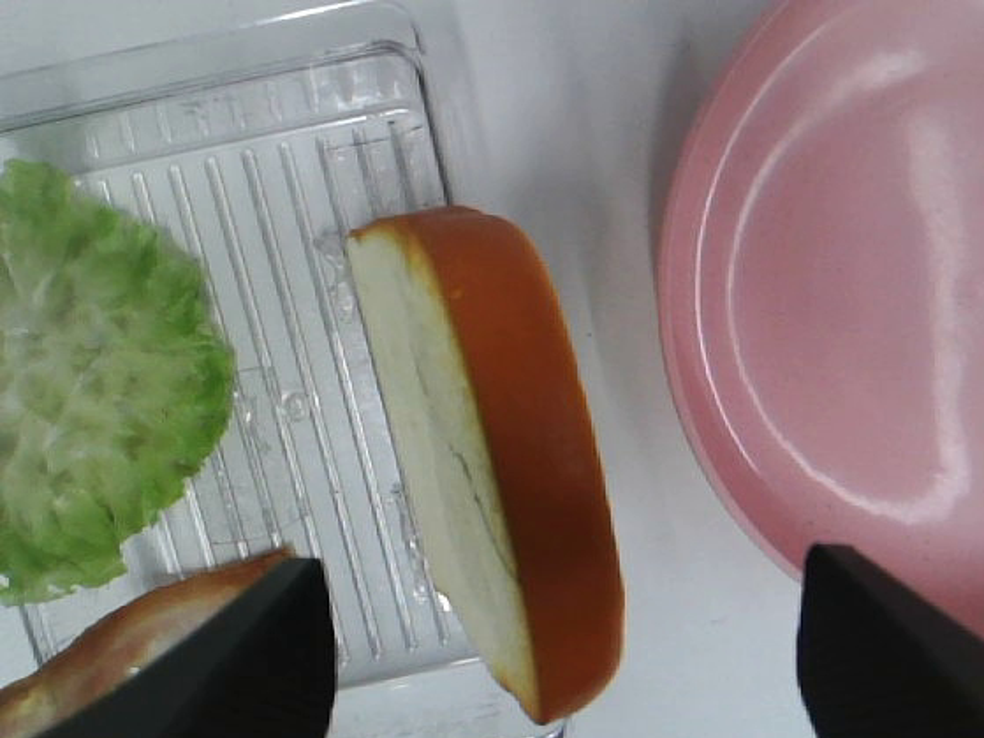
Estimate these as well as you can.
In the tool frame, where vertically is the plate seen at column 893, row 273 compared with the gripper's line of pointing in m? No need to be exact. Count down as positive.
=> -0.01
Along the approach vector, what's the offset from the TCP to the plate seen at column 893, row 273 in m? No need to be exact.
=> 0.16
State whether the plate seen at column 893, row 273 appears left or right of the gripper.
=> right
